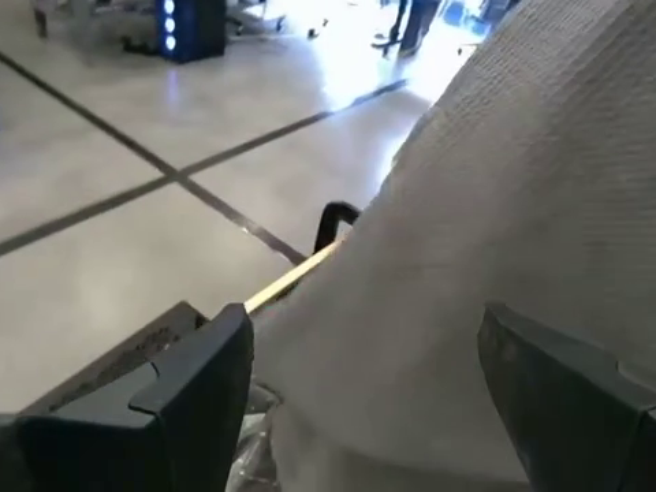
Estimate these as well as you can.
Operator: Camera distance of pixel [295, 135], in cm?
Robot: 305.5 cm, roughly.
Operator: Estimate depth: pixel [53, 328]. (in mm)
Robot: Close to 1530 mm.
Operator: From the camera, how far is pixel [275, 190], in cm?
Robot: Roughly 248.3 cm.
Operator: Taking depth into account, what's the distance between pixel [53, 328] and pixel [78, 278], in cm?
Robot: My estimate is 25.7 cm.
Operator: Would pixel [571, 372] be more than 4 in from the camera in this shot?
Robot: no
